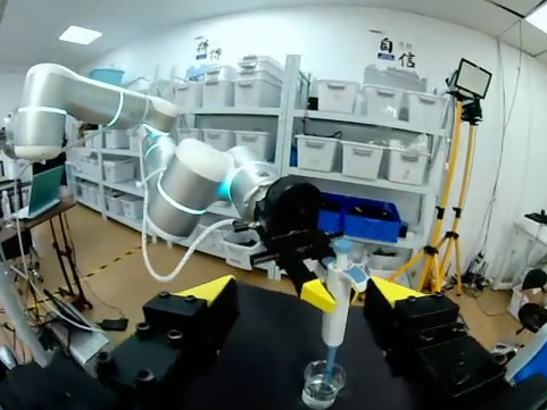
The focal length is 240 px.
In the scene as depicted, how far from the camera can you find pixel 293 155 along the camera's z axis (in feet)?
5.809

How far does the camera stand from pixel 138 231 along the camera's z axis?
8.655 ft

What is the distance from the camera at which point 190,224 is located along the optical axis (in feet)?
1.321

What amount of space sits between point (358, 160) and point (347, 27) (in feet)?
4.703

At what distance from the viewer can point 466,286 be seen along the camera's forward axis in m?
1.696

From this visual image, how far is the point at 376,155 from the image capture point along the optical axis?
4.614 feet

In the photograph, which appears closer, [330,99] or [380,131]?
[330,99]

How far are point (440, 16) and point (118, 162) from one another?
3.932 metres

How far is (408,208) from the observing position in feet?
6.420

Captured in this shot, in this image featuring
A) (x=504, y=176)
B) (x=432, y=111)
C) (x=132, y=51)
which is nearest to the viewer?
(x=432, y=111)

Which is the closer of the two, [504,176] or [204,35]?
[504,176]

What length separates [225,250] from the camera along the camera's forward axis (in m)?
1.922

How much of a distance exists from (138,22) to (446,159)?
145.08 inches

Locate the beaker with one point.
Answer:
[323,385]

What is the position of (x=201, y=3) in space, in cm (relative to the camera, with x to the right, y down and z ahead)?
(-87.6, -215.4, 184.7)

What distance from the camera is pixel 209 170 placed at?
37.0 centimetres

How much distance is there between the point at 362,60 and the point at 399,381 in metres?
2.289

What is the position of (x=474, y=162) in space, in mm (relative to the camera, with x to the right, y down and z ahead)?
(1849, -375, 1620)
